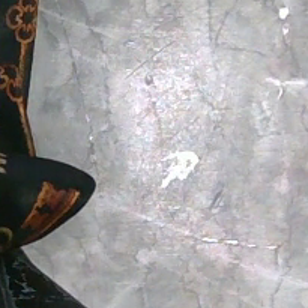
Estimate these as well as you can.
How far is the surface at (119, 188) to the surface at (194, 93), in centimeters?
Approximately 2.8 centimetres
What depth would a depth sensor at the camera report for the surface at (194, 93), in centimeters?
Approximately 15.7 centimetres
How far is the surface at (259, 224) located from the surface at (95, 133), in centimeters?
Approximately 4.9 centimetres
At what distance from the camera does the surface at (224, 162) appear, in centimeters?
Approximately 16.6 centimetres
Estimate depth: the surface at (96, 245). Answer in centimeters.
Approximately 16.2 centimetres
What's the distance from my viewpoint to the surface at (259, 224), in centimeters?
Approximately 17.4 centimetres
